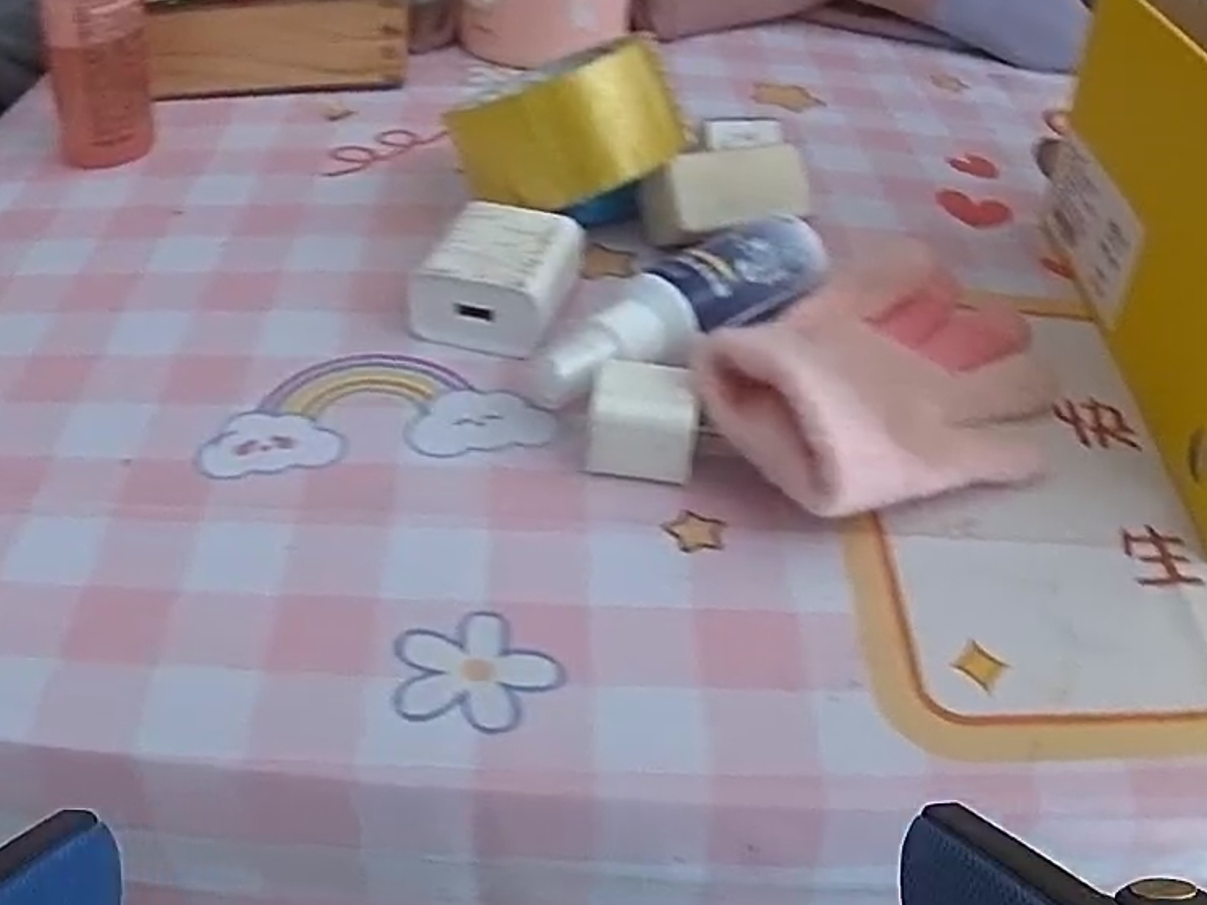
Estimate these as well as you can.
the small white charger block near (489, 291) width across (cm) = 4.8
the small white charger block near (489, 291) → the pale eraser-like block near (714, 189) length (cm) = 9.4
